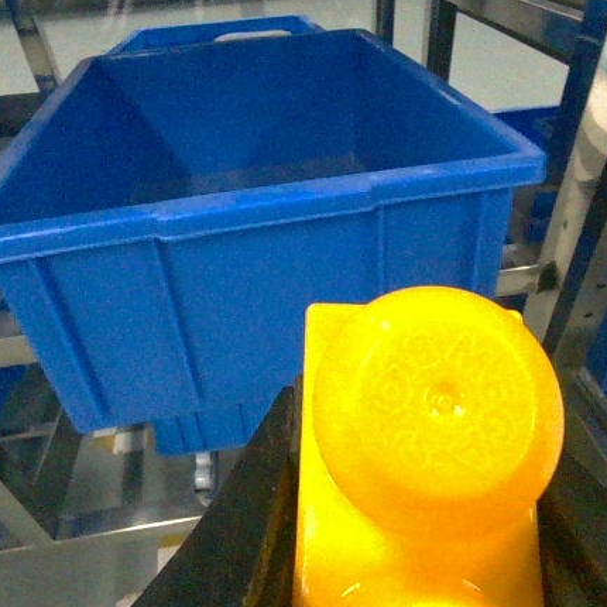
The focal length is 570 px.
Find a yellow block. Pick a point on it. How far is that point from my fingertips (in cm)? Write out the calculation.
Where the fingertips would meet: at (387, 410), depth ~ 10.0 cm
Yellow block: at (428, 452), depth ~ 6.2 cm
Forward = object depth - fingertip depth = 6.2 - 10.0 = -3.8 cm
Right of the fingertips ~ 0.1 cm
Down from the fingertips ~ -0.4 cm
Straight-line distance = sqrt(forward**2 + right**2 + down**2) = sqrt((-3.8)**2 + 0.1**2 + (-0.4)**2) = 3.8 cm
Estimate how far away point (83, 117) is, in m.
0.578
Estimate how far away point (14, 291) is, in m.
0.336
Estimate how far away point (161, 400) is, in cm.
40.5
